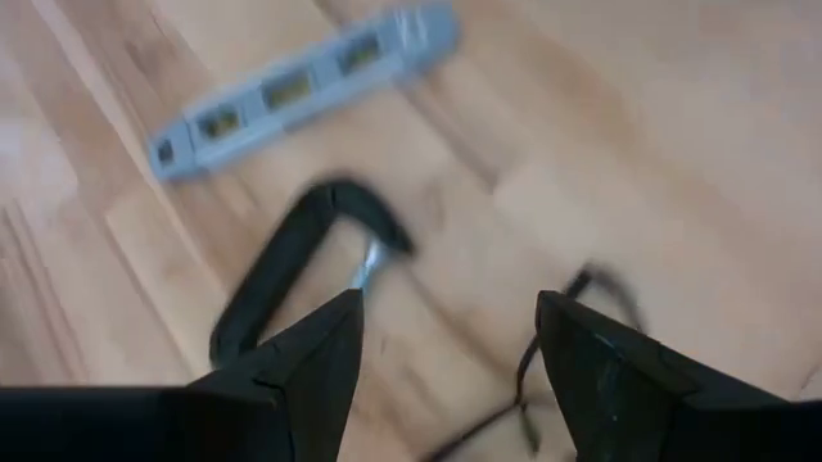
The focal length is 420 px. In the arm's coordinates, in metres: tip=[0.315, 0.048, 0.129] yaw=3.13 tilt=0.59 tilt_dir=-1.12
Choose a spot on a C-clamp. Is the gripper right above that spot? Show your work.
C-clamp: pixel (271, 272)
Where the gripper would land: (499, 300)
Gap right in the picture ≈ -0.136 m
Gap up in the picture ≈ 0.016 m
Picture right, in the arm's axes = (cos(yaw), sin(yaw)) = (cos(3.13), sin(3.13)) = (-1.000, 0.012)
Picture up, in the arm's axes = (-sin(yaw), cos(yaw)) = (-0.012, -1.000)
Move = gap right * picture right + gap up * picture up = -0.136 * (-1.000, 0.012) + 0.016 * (-0.012, -1.000) = (0.136, -0.018) m
New position = tip + move = (0.315, 0.048) + (0.136, -0.018) = (0.451, 0.030) m
Length of the move = sqrt(0.136^2 + (-0.018)^2) = 0.137 m
Lined up (within 0.02 m)? 0.137 >= 0.02, so no
